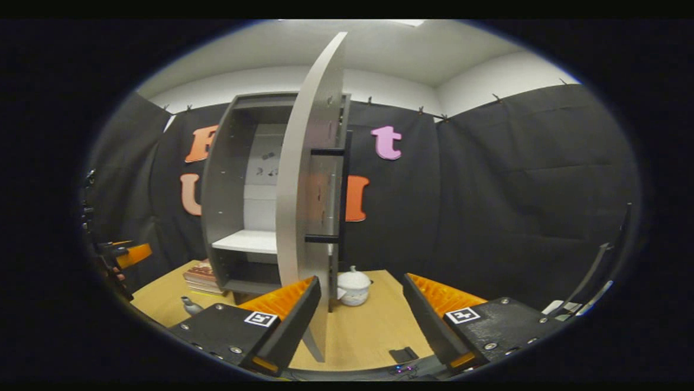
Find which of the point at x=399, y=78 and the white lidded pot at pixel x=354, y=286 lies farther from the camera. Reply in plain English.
Between the point at x=399, y=78 and the white lidded pot at pixel x=354, y=286, the greater distance from the camera belongs to the point at x=399, y=78.
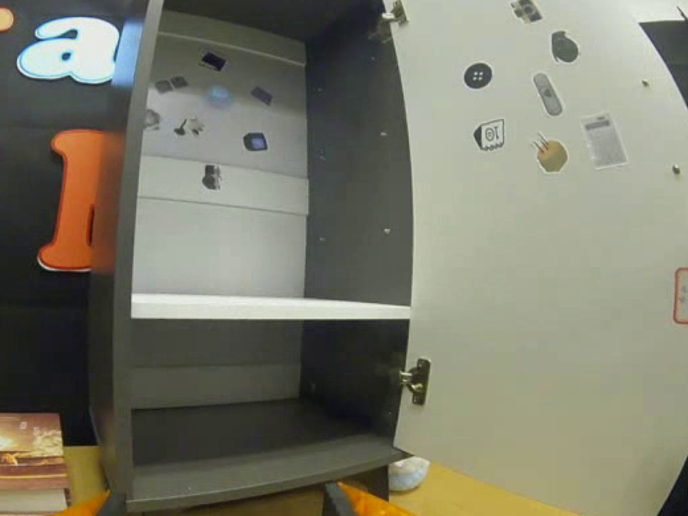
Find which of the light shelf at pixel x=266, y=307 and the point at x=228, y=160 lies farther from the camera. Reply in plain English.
Between the light shelf at pixel x=266, y=307 and the point at x=228, y=160, the greater distance from the camera belongs to the point at x=228, y=160.
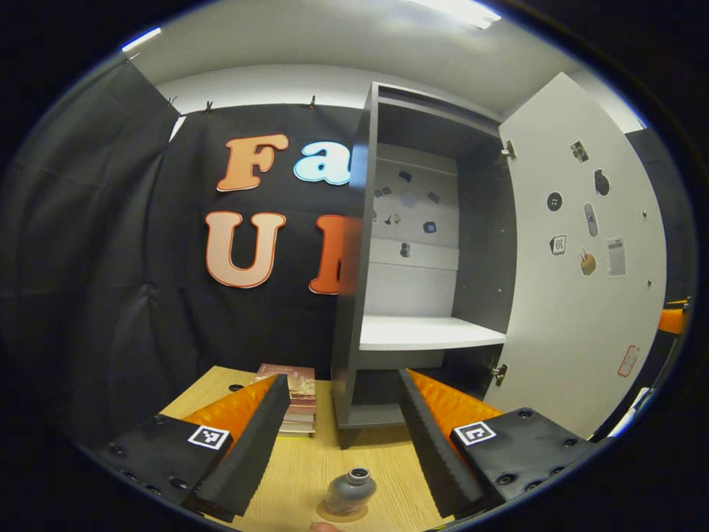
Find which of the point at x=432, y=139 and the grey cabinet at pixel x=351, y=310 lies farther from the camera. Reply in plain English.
Between the point at x=432, y=139 and the grey cabinet at pixel x=351, y=310, the greater distance from the camera belongs to the point at x=432, y=139.
